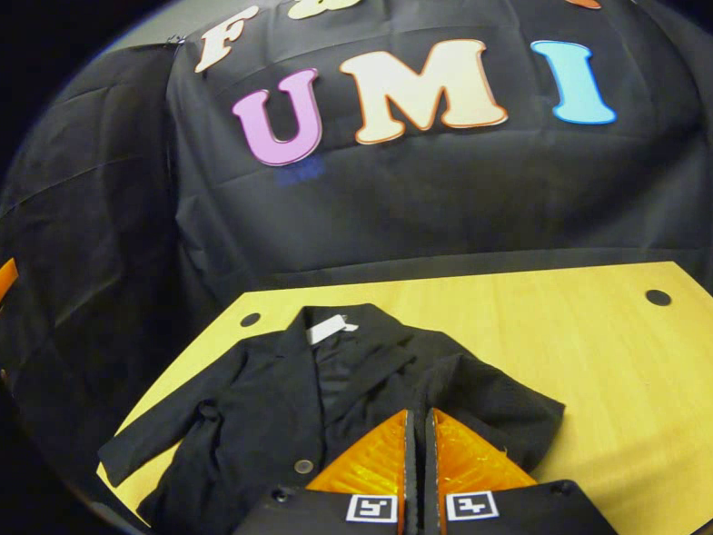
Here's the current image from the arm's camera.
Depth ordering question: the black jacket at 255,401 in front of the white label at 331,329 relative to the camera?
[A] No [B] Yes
B
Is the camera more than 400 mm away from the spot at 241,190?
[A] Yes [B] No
A
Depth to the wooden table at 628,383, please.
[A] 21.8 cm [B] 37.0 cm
A
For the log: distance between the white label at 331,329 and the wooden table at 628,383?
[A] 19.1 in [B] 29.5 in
A
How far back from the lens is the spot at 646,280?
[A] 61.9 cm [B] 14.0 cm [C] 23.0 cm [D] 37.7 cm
D
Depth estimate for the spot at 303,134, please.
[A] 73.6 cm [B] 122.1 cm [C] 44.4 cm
A
